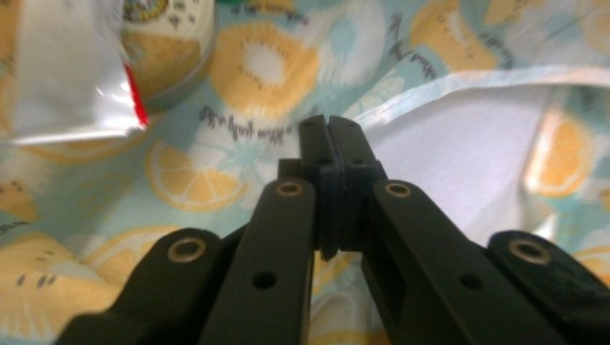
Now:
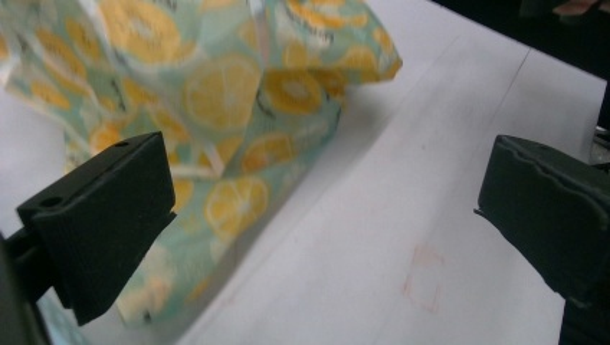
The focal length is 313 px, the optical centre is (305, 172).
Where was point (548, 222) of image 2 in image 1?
on the gripper
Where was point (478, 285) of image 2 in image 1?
out of view
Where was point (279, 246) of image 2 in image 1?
out of view
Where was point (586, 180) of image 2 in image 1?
on the gripper
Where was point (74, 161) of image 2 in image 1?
out of view
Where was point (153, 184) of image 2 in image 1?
on the gripper
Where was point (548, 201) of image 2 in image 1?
on the gripper
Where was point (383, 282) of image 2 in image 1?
out of view
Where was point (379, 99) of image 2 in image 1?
out of view
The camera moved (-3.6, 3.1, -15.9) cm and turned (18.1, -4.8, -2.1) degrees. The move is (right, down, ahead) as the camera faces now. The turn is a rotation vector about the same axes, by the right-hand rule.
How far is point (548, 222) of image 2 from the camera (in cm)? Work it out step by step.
Same point in image 1: it moves with the camera, so can't triangulate
Depth ≈ 6.6 cm
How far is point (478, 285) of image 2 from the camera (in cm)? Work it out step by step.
Same point in image 1: out of view, so can't triangulate
Depth ≈ 23.7 cm
